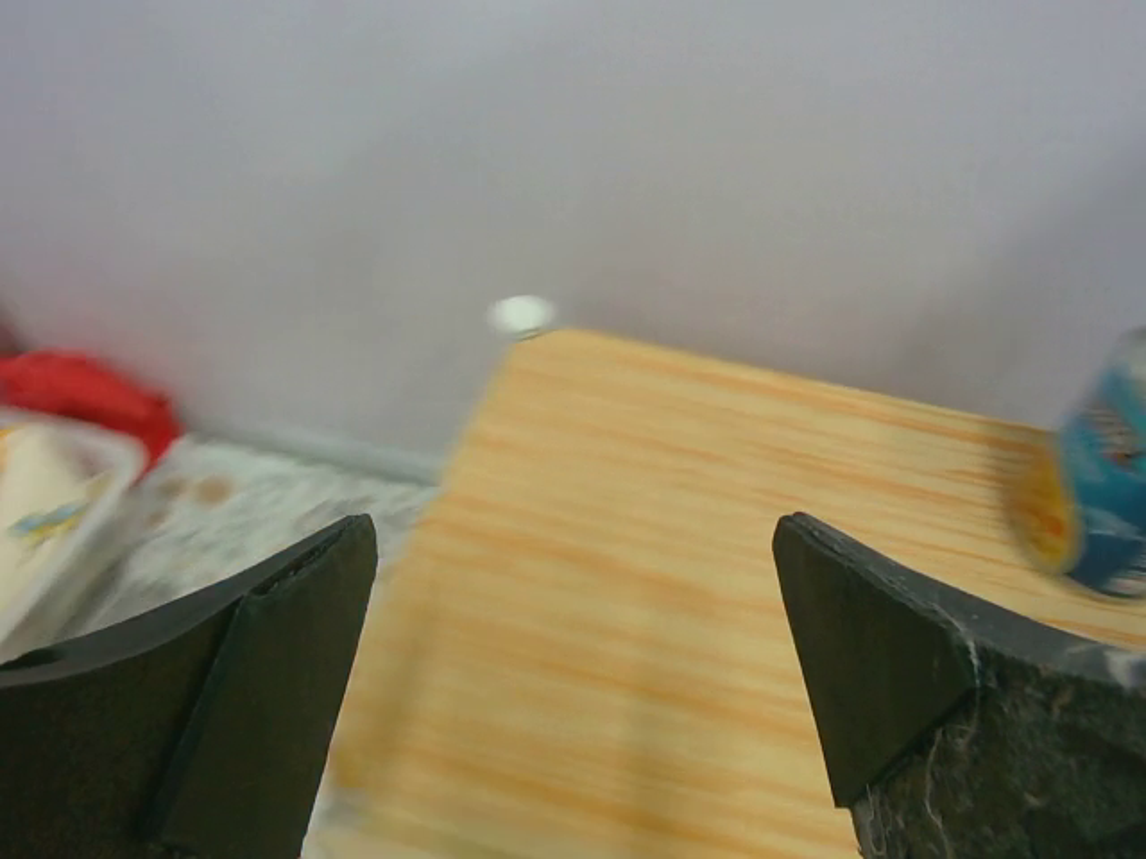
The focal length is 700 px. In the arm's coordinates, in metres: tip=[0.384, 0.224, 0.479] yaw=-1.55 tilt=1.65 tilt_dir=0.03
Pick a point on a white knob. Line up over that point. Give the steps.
White knob: pixel (520, 317)
Spot straight below the gripper: (541, 790)
Offset right in the image ~ -0.025 m
Offset up in the image ~ 0.284 m
Image right, in the arm's axes = (cos(yaw), sin(yaw)) = (cos(-1.55), sin(-1.55)) = (0.021, -1.000)
Image up, in the arm's axes = (-sin(yaw), cos(yaw)) = (1.000, 0.021)
Move = offset right * image right + offset up * image up = -0.025 * (0.021, -1.000) + 0.284 * (1.000, 0.021) = (0.283, 0.031) m
Target = tip + move = (0.384, 0.224) + (0.283, 0.031) = (0.667, 0.255) m
Distance to move = sqrt(0.283**2 + 0.031**2) = 0.285 m
Lined up already (within 0.02 m)? 0.285 >= 0.02, so no
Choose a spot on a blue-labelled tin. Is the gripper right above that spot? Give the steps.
Blue-labelled tin: pixel (1080, 493)
Spot straight below the gripper: (541, 790)
Offset right in the image ~ 0.242 m
Offset up in the image ~ 0.117 m
Image right, in the arm's axes = (cos(yaw), sin(yaw)) = (cos(-1.55), sin(-1.55)) = (0.021, -1.000)
Image up, in the arm's axes = (-sin(yaw), cos(yaw)) = (1.000, 0.021)
Move = offset right * image right + offset up * image up = 0.242 * (0.021, -1.000) + 0.117 * (1.000, 0.021) = (0.122, -0.240) m
Target = tip + move = (0.384, 0.224) + (0.122, -0.240) = (0.506, -0.016) m
Distance to move = sqrt(0.122**2 + (-0.240)**2) = 0.269 m
Lined up (within 0.02 m)? 0.269 >= 0.02, so no
